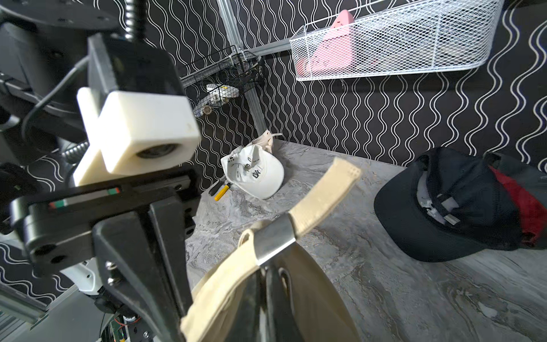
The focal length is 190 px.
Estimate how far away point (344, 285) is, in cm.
40.8
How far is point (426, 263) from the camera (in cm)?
39.7
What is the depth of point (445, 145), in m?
0.522
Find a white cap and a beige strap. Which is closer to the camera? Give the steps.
White cap: pixel (253, 170), depth ≈ 78.0 cm
Beige strap: pixel (219, 283), depth ≈ 9.3 cm
Depths: 9.3 < 78.0
Answer: beige strap
